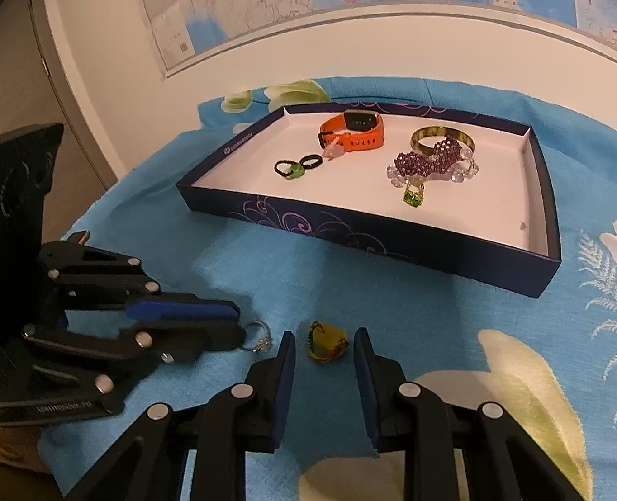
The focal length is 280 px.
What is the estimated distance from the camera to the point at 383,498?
7.3 cm

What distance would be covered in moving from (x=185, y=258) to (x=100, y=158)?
1262 mm

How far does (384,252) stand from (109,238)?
0.31 metres

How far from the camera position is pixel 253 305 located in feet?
0.52

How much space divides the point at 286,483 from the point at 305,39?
18.87 inches

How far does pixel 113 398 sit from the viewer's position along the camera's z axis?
75 mm

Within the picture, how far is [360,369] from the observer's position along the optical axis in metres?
0.10

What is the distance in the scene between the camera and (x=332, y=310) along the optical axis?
143 mm

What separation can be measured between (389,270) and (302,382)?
3.04 inches

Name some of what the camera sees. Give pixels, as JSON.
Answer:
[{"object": "yellow ring", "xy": [327, 342]}]

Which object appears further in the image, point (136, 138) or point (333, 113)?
point (136, 138)

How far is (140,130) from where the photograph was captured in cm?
76.9

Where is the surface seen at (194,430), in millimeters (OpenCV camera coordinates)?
(-34, 51, 63)

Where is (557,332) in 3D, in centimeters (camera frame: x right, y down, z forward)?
(12.7, 3.9, 9.5)

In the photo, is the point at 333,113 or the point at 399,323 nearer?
the point at 399,323

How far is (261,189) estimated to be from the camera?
245 millimetres

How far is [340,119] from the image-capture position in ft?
0.94

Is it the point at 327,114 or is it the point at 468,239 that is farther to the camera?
the point at 327,114
